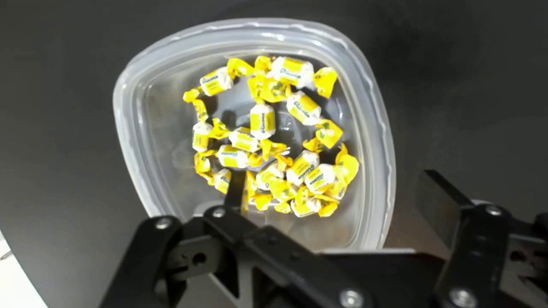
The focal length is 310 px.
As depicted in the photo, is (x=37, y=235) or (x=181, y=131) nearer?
(x=181, y=131)

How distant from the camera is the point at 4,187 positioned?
39.3 cm

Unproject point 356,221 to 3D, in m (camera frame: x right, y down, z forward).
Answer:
(0.060, 0.049, 0.233)

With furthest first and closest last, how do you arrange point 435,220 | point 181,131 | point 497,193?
point 181,131
point 497,193
point 435,220

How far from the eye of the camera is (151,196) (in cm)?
23.6

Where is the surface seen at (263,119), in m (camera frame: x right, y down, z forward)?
(-0.009, -0.025, 0.221)

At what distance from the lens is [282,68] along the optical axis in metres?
0.203

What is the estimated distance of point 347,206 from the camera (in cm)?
23.8

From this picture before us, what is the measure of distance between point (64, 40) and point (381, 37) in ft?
0.858

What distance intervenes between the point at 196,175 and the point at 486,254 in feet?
0.708

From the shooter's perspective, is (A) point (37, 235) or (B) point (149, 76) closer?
(B) point (149, 76)

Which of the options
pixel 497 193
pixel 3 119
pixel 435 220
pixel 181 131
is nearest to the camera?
pixel 435 220

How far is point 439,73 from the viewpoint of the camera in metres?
0.194

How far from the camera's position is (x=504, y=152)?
20.0 centimetres

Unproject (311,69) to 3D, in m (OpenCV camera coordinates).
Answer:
(0.023, -0.054, 0.200)

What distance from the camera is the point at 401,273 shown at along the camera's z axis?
0.288 feet

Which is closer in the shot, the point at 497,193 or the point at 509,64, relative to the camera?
the point at 509,64

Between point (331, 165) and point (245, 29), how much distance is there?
0.342 feet

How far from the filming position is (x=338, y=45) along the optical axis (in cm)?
17.9

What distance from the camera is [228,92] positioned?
23.7cm

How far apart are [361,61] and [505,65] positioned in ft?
0.273

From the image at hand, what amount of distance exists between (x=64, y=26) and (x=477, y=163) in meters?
0.337

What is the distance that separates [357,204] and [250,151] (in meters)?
0.088
